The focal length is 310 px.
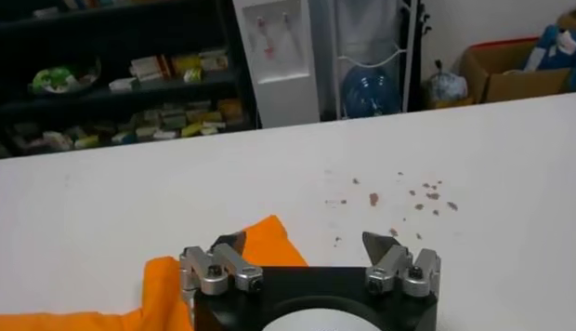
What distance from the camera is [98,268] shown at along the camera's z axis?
29.0 cm

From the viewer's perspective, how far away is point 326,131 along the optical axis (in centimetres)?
40.7

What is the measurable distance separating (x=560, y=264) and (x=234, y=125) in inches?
65.19

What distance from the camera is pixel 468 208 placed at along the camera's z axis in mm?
275

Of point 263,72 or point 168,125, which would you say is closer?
point 263,72

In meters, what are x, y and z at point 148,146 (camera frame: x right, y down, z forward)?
(-0.204, -0.028, 0.449)

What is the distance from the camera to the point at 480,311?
20.8 centimetres

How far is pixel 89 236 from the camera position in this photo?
324 mm

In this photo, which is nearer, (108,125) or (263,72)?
(263,72)

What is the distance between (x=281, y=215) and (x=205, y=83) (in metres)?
1.326

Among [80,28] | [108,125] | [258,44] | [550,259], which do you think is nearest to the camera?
[550,259]

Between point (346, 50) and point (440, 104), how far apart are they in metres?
0.560

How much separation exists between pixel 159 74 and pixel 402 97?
4.190ft

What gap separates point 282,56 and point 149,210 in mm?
1151

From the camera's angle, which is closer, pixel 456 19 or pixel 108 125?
pixel 456 19

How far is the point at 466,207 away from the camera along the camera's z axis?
27.6 centimetres

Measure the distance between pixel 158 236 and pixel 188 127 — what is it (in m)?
1.561

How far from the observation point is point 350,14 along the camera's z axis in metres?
1.551

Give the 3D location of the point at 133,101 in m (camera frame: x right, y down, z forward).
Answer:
(-0.916, -0.377, 1.823)

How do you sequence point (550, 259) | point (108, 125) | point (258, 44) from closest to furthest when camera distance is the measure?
point (550, 259) → point (258, 44) → point (108, 125)

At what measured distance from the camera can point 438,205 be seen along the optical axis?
284mm

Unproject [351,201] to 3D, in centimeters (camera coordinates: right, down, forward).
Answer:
(6.3, 3.6, 30.5)

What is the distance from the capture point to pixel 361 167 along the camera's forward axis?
341 millimetres
